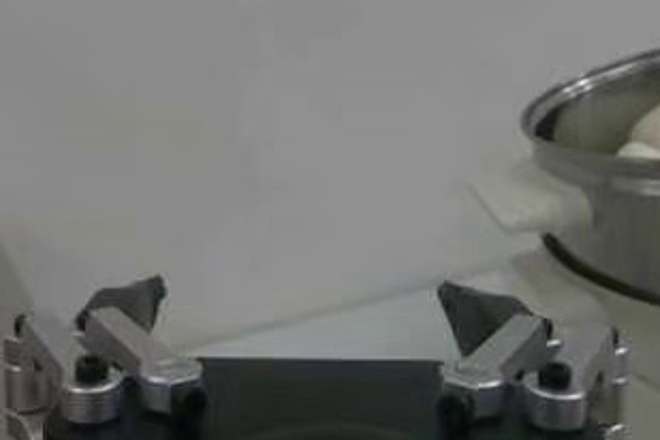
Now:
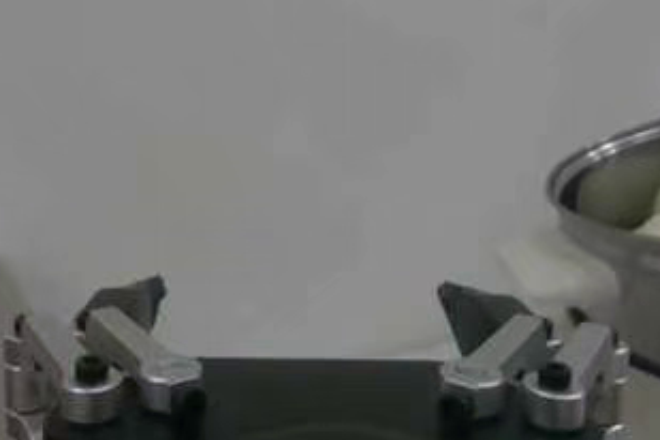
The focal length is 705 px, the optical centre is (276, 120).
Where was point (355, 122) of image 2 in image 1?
[334, 71]
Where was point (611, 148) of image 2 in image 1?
[587, 84]
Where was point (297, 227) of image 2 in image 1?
[279, 178]
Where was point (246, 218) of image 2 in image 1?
[228, 171]
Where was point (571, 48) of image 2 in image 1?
out of view
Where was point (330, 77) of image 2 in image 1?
[307, 27]
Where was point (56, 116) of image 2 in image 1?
[33, 73]
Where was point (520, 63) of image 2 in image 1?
[497, 7]
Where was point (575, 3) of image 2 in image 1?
out of view
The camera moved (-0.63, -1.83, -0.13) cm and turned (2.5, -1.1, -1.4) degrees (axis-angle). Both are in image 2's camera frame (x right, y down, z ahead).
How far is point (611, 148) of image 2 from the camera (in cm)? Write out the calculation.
Match in image 1: (587, 84)
Lens distortion: small
Without the rotation = (587, 84) rotated by (-2.5, 1.1, 1.4) degrees = (603, 122)
Disparity in y = 122 - 148 = -26 px
Pixels from centre = 122 - 120 = 2 px
Depth = (focal length * move down - pixels from centre * move ahead) / disparity = (705 * (-1.83) - 2 * (-0.13)) / (-26) = (-1290.15 - (-0.26)) / (-26) = -1289.89 / (-26) = 49.6 cm
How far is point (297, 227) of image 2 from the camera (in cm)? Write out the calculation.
Match in image 1: (279, 178)
Lens distortion: small
Without the rotation = (279, 178) rotated by (-2.5, 1.1, 1.4) degrees = (291, 209)
Disparity in y = 209 - 227 = -18 px
Pixels from centre = 209 - 120 = 89 px
Depth = (focal length * move down - pixels from centre * move ahead) / disparity = (705 * (-1.83) - 89 * (-0.13)) / (-18) = (-1290.15 - (-11.57)) / (-18) = -1278.58 / (-18) = 71.0 cm
